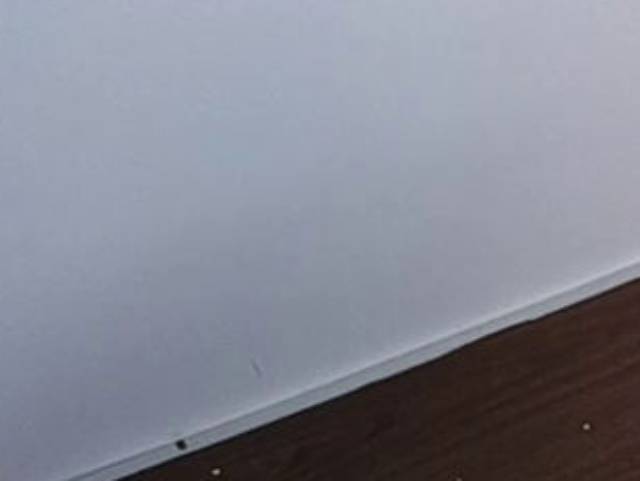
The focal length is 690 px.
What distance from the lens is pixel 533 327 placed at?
2.017 ft

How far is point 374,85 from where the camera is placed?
1.686 ft

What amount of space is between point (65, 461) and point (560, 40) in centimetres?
57.2

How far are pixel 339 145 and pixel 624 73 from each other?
0.852 ft

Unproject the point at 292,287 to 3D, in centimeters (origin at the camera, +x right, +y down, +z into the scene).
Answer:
(-2.3, 3.9, 58.0)

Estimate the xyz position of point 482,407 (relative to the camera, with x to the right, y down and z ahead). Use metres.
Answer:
(0.133, 0.139, 0.554)

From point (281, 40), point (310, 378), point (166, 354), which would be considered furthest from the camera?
point (310, 378)

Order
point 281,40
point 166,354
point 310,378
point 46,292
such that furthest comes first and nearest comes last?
point 310,378, point 166,354, point 46,292, point 281,40

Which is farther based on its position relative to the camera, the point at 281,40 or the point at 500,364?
the point at 500,364

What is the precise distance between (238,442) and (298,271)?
6.31 inches

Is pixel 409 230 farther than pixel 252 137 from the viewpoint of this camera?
Yes

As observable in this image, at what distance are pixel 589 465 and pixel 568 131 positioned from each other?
0.932 feet

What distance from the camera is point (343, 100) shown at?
20.21 inches

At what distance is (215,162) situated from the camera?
51.2 cm

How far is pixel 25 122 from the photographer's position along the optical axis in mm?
460

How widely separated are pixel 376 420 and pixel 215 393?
148 millimetres

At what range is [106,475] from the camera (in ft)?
1.96

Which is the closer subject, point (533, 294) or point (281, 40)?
point (281, 40)

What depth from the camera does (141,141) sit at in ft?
1.60

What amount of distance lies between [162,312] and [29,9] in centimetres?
25.8

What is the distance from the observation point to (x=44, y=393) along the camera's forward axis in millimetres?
565

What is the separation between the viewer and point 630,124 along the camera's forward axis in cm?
58.4

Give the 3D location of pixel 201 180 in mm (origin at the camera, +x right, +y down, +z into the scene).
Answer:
(-89, -45, 516)
